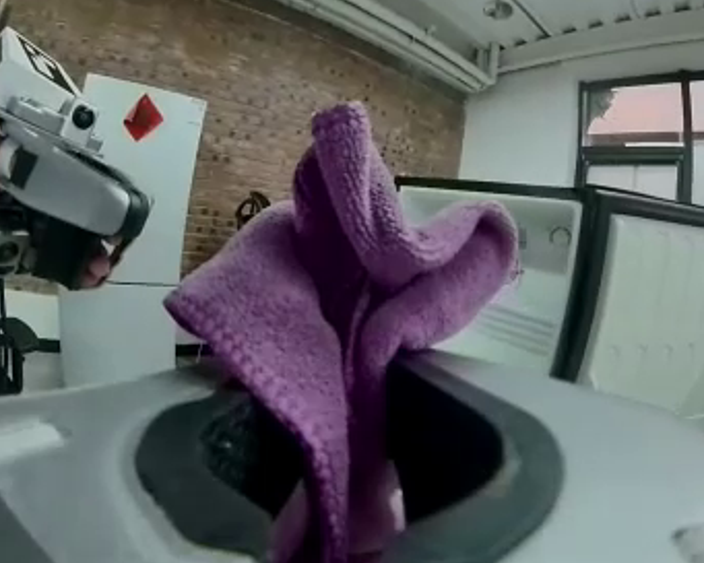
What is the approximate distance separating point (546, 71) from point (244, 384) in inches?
119.52

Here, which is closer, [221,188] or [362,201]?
[362,201]

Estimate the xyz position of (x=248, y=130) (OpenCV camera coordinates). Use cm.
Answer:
(-64.6, -89.5, 168.0)

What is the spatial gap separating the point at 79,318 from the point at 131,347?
0.819 feet

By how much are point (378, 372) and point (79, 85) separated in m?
2.03

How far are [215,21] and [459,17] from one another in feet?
5.97

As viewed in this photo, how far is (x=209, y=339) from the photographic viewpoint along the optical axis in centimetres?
8.1

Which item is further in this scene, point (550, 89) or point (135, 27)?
point (550, 89)

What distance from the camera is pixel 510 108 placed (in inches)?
89.46

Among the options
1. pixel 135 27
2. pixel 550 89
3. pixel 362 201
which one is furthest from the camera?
pixel 550 89

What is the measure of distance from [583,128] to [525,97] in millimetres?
570

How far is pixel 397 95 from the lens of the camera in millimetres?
2147

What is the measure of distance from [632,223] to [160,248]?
56.32 inches

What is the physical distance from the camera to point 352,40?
1789mm

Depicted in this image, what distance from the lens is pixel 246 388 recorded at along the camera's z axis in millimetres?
83

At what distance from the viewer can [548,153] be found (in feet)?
6.95

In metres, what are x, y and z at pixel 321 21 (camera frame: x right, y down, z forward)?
(-0.225, -1.762, 1.628)

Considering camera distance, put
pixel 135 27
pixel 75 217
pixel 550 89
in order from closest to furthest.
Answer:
1. pixel 75 217
2. pixel 135 27
3. pixel 550 89

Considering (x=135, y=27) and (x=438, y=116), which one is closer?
(x=135, y=27)

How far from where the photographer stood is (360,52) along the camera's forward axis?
6.097ft

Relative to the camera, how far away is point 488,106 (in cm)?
243.8

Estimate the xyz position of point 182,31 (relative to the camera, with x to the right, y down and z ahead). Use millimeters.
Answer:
(-1006, -1362, 1254)

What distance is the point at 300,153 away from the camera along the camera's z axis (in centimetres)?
190.9
